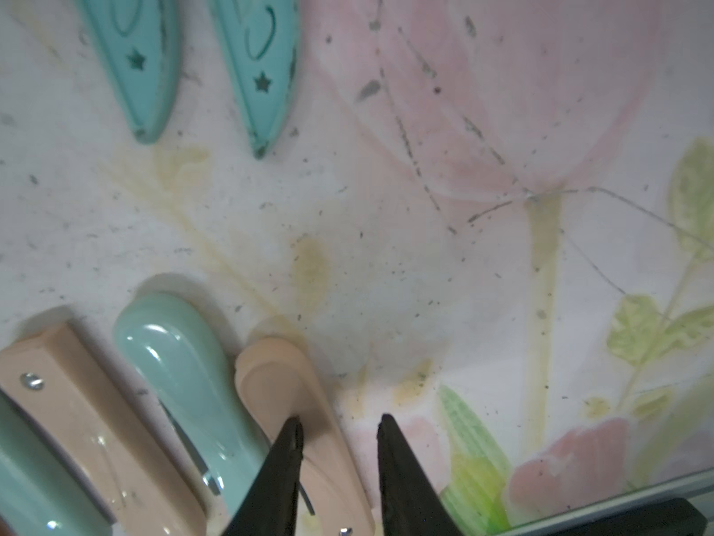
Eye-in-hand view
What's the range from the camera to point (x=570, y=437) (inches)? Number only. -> 5.7
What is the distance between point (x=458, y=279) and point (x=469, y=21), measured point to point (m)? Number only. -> 0.066
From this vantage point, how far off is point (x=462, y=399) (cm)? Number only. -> 12.3
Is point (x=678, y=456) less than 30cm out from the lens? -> yes
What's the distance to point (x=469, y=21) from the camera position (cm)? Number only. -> 7.6
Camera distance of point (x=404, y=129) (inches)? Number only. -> 3.2
